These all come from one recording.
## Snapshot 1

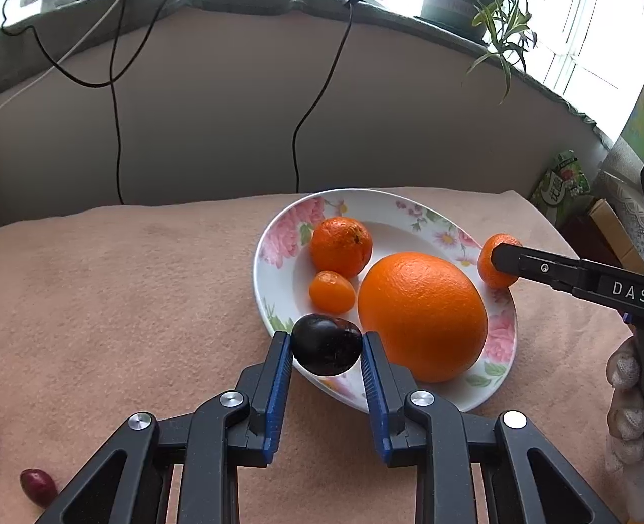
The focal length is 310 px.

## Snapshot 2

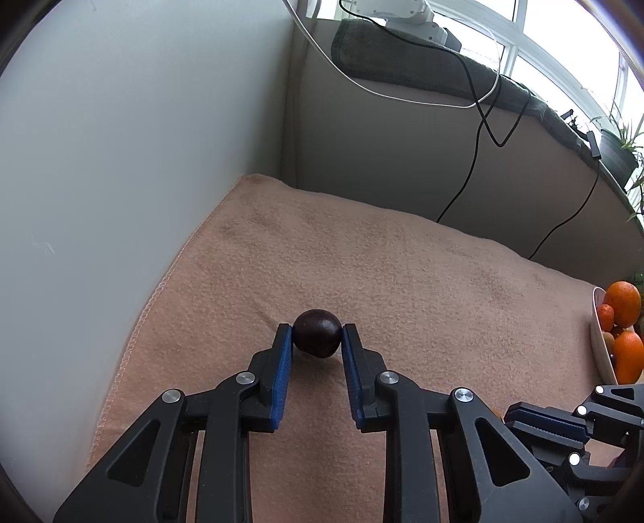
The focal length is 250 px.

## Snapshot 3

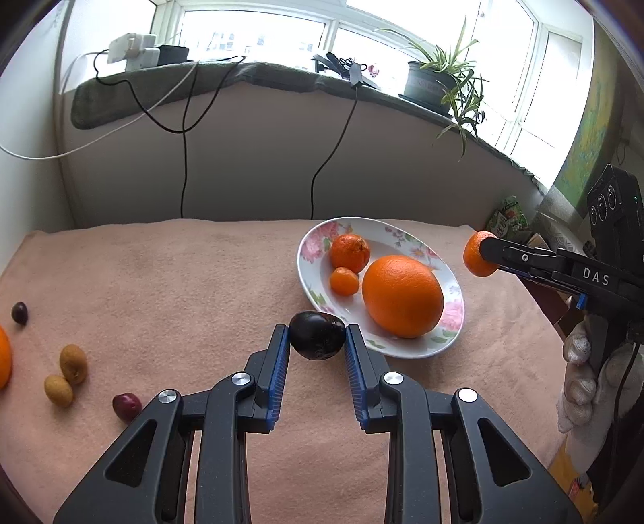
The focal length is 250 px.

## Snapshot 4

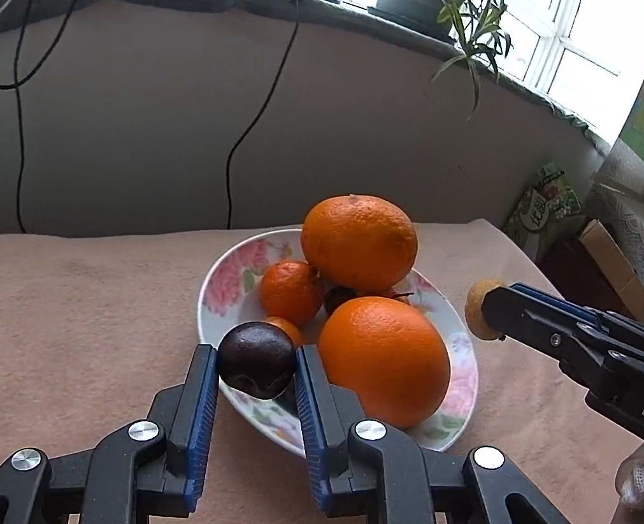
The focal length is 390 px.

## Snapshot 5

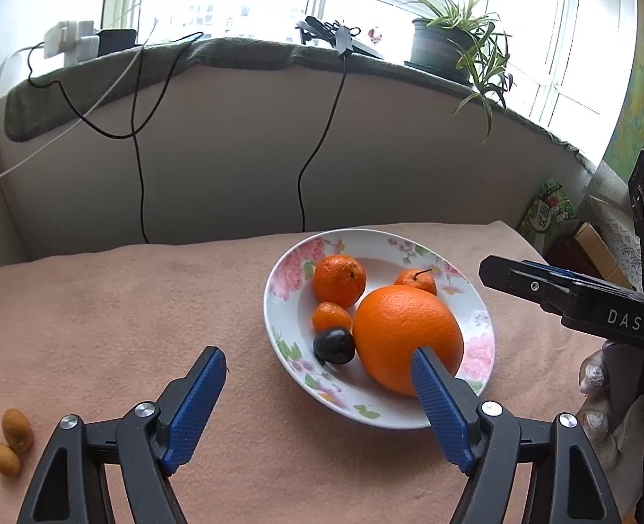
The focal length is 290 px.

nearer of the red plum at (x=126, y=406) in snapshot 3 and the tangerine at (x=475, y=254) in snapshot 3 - the red plum
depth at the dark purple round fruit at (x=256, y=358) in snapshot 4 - 111mm
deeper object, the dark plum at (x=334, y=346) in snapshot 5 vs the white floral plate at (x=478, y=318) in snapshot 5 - the white floral plate
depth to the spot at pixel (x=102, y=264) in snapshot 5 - 221mm
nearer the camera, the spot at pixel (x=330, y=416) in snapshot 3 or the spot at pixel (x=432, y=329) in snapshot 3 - the spot at pixel (x=330, y=416) in snapshot 3
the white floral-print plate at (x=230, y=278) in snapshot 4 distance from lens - 233mm
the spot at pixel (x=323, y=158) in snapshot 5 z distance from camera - 405mm
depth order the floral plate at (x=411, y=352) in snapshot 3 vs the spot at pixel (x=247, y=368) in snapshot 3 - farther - the floral plate at (x=411, y=352) in snapshot 3
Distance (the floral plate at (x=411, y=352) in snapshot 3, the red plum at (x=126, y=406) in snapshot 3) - 208mm
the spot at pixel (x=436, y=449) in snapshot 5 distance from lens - 151mm
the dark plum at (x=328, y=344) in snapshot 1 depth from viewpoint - 108mm
